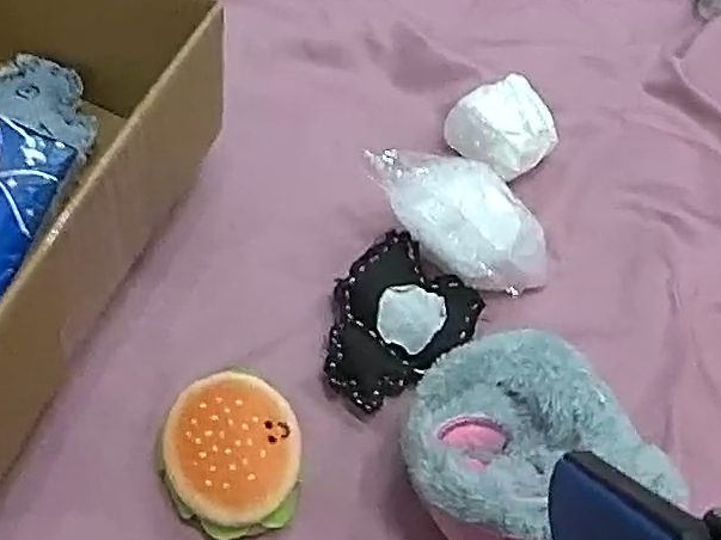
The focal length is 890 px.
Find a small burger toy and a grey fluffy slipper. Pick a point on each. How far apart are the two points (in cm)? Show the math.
Small burger toy: at (232, 458), depth ≈ 30.0 cm
Grey fluffy slipper: at (514, 417), depth ≈ 28.7 cm
Difference in the image plane ≈ 9.6 cm
Depth difference = 30.0 - 28.7 = 1.3 cm
Straight-line distance = √(difference in the image plane² + depth difference²) = √(9.6² + 1.3²) = 9.7 cm
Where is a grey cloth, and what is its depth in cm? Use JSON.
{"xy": [38, 99], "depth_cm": 36.7}
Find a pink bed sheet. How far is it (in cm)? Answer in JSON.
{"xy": [694, 166], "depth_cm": 42.4}
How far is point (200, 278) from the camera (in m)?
0.366
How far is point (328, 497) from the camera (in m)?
0.321
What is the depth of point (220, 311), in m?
0.358
